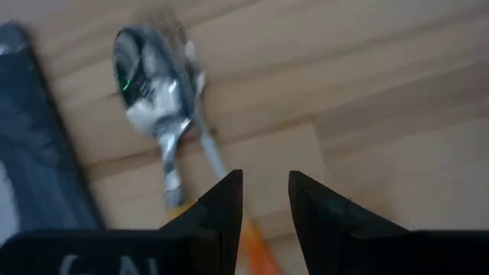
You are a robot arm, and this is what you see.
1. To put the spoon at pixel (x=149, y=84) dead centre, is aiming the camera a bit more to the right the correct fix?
no
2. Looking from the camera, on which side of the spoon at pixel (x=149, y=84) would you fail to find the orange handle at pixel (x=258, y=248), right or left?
left
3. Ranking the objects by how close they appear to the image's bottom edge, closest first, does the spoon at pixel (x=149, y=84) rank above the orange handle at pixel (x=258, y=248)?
no
